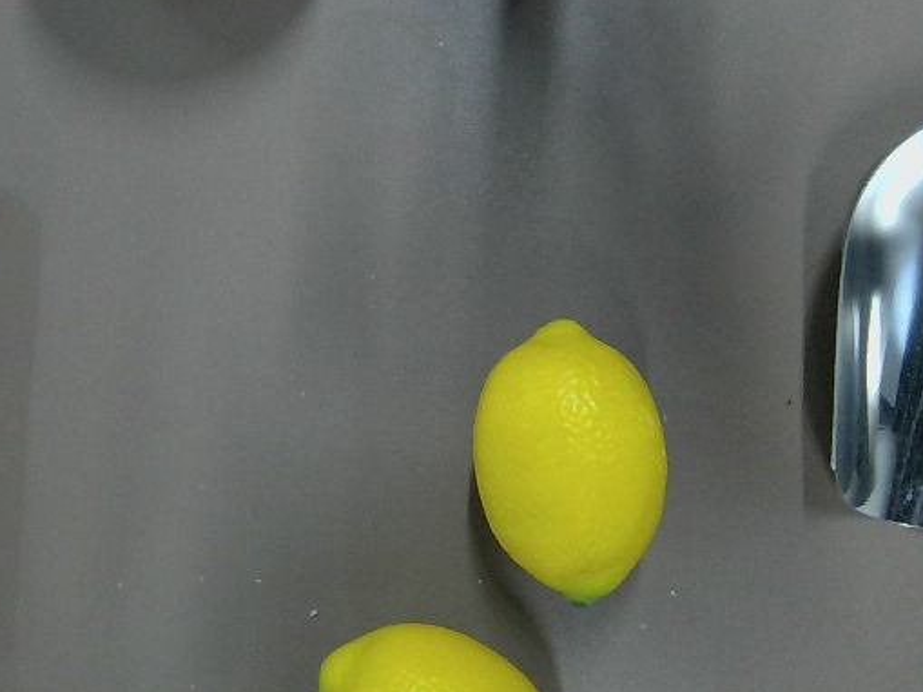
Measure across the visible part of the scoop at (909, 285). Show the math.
Actual size ≈ 13.8 cm
Edges: (909, 138), (909, 524)
Apparent size = 524 − 138 = 386 px
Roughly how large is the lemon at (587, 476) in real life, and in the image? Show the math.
Actual size ≈ 7.5 cm
Edges: (488, 377), (652, 541)
Apparent size = √((652 − 488)² + (541 − 377)²) = 232 px
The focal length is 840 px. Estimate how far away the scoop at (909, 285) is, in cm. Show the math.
Distance = focal length × actual size ÷ apparent size = 840 × 13.8 ÷ 386 = 30.0 cm
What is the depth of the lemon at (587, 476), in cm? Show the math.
Distance = focal length × actual size ÷ apparent size = 840 × 7.5 ÷ 232 = 27.2 cm
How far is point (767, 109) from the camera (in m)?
0.334
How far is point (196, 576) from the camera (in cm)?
32.8
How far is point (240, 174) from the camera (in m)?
0.349
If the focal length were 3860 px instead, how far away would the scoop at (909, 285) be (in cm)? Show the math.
Distance = focal length × actual size ÷ apparent size = 3860 × 13.8 ÷ 386 = 138.0 cm
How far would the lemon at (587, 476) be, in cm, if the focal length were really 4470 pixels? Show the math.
Distance = focal length × actual size ÷ apparent size = 4470 × 7.5 ÷ 232 = 144.5 cm
